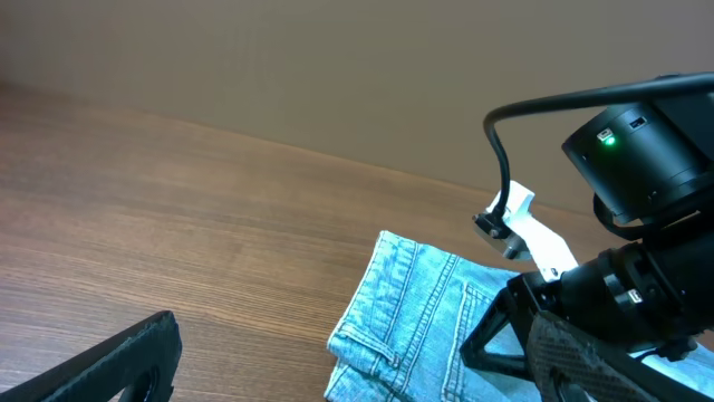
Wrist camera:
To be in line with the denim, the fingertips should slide 6.4 centimeters right.
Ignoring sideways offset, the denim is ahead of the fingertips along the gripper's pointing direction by 20.1 centimeters.
